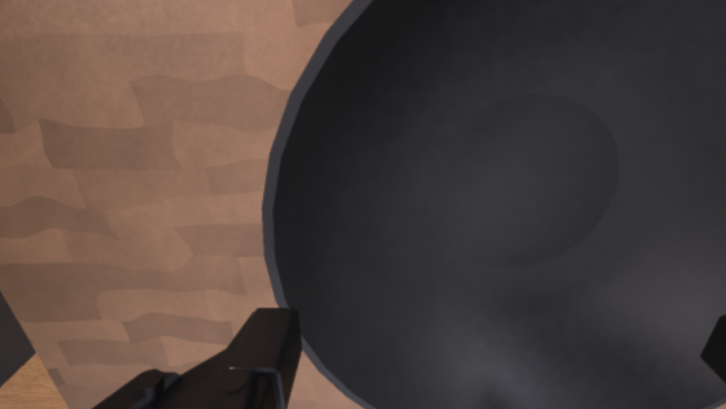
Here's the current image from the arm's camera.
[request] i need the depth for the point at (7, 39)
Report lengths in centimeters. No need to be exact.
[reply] roughly 14 centimetres
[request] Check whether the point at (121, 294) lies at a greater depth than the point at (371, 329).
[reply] yes
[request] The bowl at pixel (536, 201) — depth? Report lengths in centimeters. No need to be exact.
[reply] roughly 15 centimetres
